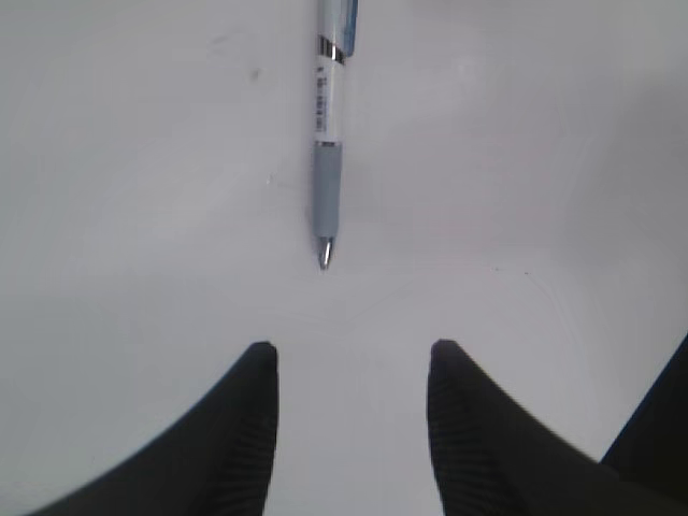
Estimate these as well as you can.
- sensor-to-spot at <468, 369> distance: 4.0 in
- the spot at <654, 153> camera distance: 9.2 in
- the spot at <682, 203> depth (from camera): 9.4 in
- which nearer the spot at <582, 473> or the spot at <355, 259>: the spot at <582, 473>
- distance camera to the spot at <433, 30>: 8.6 in
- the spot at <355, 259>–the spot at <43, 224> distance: 5.4 in
